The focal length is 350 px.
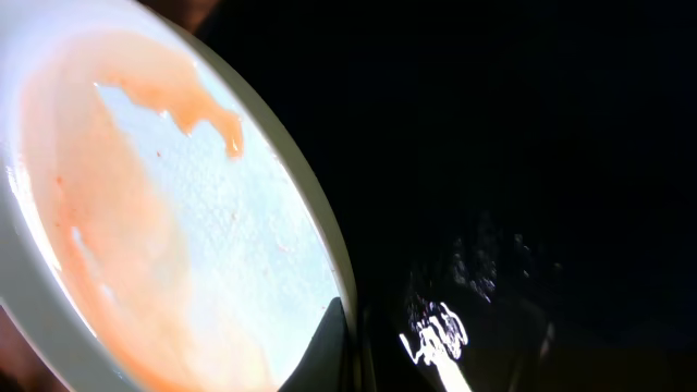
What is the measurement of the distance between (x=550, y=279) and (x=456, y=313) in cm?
3.8

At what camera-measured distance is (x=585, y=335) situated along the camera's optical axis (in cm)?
12.2

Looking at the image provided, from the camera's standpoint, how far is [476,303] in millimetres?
140

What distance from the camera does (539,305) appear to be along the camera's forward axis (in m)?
0.129

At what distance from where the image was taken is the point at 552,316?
0.416ft

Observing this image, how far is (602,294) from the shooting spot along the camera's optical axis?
0.388 feet

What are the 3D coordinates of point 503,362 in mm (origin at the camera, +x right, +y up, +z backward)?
(62, -66, -137)

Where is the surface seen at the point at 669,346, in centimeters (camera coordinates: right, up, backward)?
(10.2, -4.8, -11.1)

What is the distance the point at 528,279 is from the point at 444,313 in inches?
1.43

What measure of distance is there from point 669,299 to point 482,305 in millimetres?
56

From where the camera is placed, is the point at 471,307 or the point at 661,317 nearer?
the point at 661,317

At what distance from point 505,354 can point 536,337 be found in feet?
0.046

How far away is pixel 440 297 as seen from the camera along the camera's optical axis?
14.7 centimetres

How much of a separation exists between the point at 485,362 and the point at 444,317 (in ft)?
0.074

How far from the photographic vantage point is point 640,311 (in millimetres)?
113

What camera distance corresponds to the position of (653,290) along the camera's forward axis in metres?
0.111

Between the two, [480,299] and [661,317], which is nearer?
[661,317]

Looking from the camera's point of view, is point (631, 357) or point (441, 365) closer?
point (631, 357)

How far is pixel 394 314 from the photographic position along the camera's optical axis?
159 mm

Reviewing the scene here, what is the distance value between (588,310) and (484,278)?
35 mm

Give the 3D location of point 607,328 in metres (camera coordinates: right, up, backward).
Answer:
(0.089, -0.045, -0.119)
